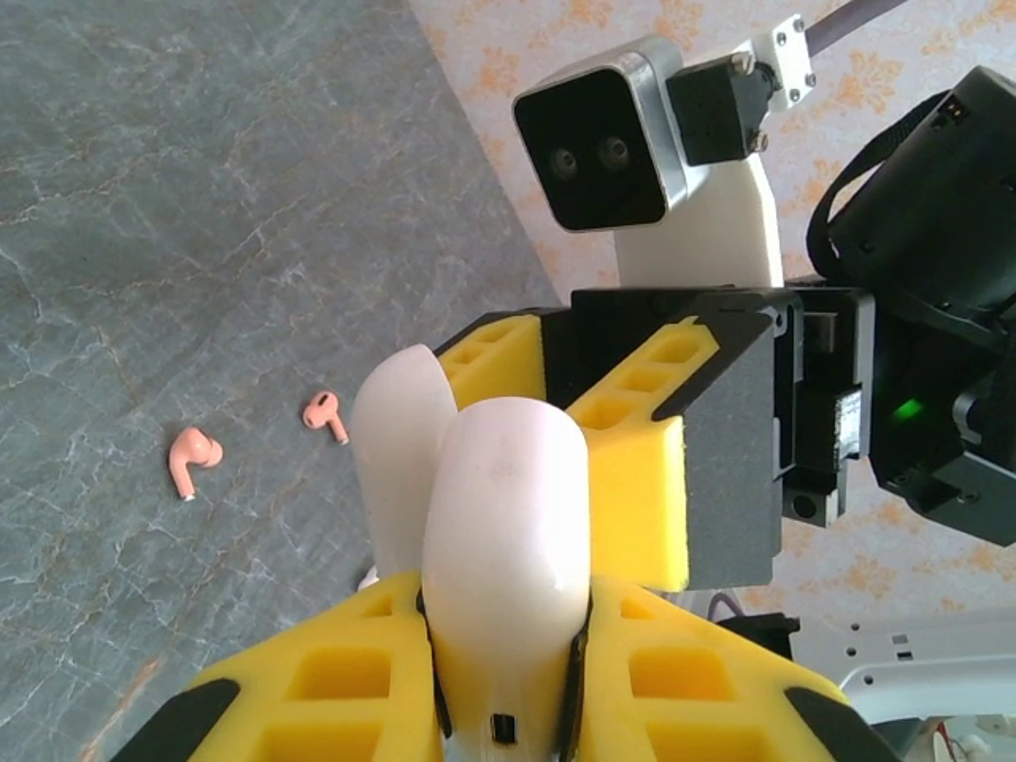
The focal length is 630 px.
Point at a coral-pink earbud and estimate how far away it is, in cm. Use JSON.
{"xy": [196, 448], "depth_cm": 28.4}
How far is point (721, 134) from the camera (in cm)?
15.2
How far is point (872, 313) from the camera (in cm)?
15.1
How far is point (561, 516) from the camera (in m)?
0.072
